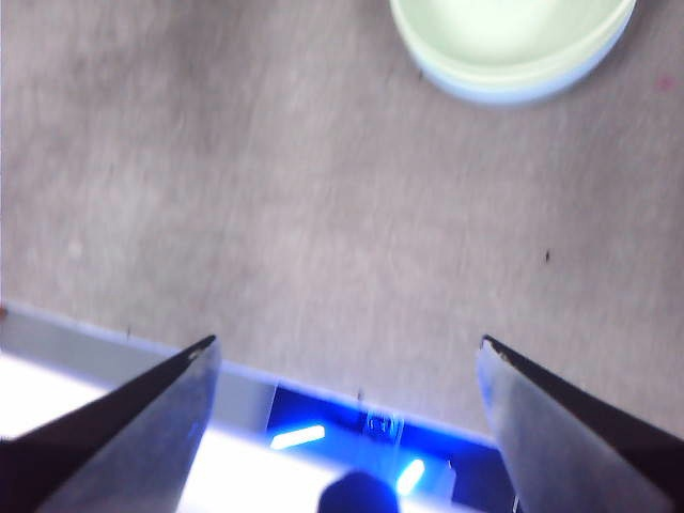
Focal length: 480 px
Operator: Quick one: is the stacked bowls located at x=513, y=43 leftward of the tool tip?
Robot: no
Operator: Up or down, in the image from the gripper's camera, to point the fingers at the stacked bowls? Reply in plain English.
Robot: Go up to aim at the stacked bowls.
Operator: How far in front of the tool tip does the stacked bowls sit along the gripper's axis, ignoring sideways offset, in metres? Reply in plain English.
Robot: About 0.245m.
